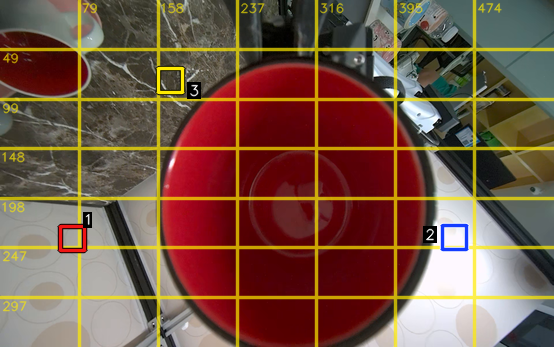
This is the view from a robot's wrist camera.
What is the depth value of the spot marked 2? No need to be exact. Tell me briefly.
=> Around 0.58 m.
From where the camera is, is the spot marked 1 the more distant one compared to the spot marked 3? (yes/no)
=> yes
